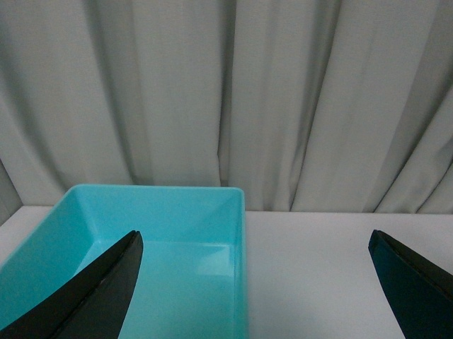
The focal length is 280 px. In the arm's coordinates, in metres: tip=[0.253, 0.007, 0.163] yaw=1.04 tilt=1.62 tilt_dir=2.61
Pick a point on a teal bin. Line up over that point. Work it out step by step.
Teal bin: pixel (170, 212)
Going straight down, the gripper lands: below the image
Error right in the image ≈ -0.085 m
Error up in the image ≈ 0.260 m
Image right, in the arm's axes = (cos(yaw), sin(yaw)) = (cos(1.04), sin(1.04)) = (0.506, 0.862)
Image up, in the arm's axes = (-sin(yaw), cos(yaw)) = (-0.862, 0.506)
Move = error right × image right + error up × image up = -0.085 × (0.506, 0.862) + 0.260 × (-0.862, 0.506) = (-0.267, 0.058) m
New position = tip + move = (0.253, 0.007) + (-0.267, 0.058) = (-0.014, 0.065) m
Length of the move = √((-0.267)² + 0.058²) = 0.273 m
Already lined up (within 0.02 m)? 0.273 ≥ 0.02, so no
